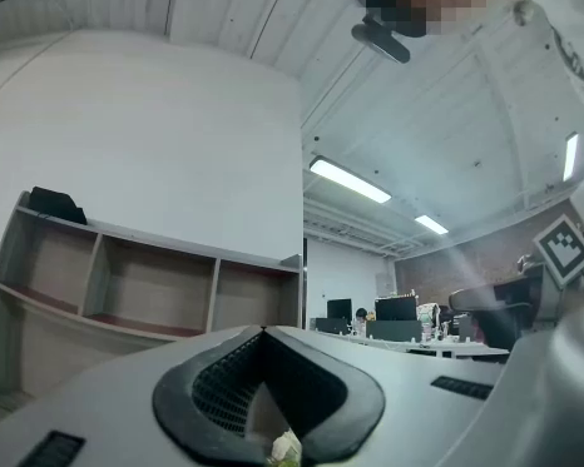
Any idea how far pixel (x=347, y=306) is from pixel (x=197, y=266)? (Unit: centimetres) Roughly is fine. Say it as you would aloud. two hundred ninety-two centimetres
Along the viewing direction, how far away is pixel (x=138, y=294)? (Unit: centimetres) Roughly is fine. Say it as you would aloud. thirty-nine centimetres
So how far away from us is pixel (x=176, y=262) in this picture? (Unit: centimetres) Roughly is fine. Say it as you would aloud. forty-seven centimetres
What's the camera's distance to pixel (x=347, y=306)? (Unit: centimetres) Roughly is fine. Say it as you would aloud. two hundred ninety-five centimetres
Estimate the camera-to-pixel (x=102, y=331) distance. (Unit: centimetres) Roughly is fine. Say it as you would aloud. twenty-nine centimetres
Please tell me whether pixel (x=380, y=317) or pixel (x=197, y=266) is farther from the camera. pixel (x=380, y=317)
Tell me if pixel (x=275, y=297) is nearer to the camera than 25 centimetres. no
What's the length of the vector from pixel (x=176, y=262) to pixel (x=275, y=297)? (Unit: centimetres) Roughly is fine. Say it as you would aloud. thirty-two centimetres
